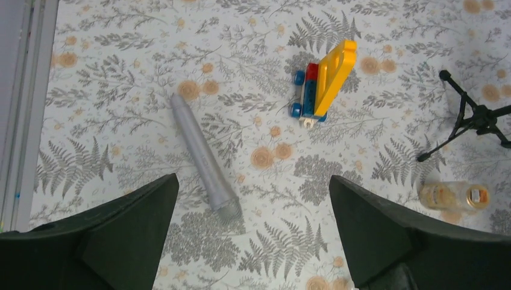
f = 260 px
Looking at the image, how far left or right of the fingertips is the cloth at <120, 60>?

24.7 centimetres to the left.

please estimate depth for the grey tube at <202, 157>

Approximately 41.9 centimetres.

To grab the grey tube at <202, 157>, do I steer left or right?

Left.

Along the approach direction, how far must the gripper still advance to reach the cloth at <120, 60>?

Approximately 34.2 centimetres.

